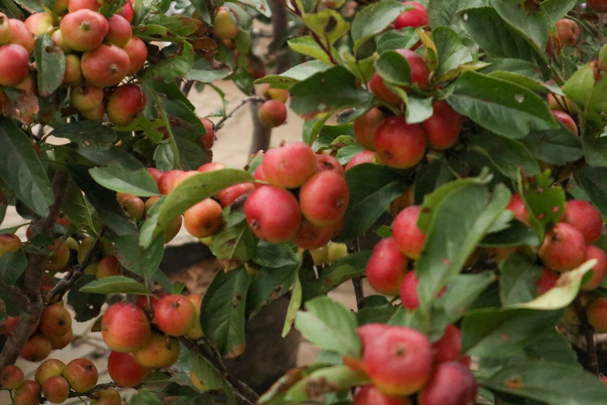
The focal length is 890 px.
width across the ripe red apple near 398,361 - 29 millimeters
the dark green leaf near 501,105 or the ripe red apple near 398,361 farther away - The dark green leaf
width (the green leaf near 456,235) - 29 millimeters
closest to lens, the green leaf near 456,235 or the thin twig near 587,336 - The green leaf
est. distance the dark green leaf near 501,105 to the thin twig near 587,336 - 140 millimeters
